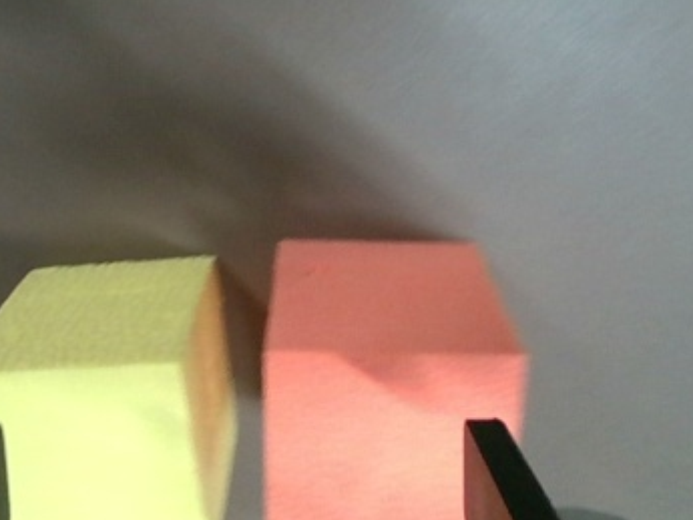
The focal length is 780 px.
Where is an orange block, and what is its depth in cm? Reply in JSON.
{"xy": [392, 344], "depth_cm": 18.0}
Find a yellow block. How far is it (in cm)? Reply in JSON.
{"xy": [97, 370], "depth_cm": 18.4}
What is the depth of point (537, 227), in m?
0.228
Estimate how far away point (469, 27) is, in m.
0.212
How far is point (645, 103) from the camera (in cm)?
21.6
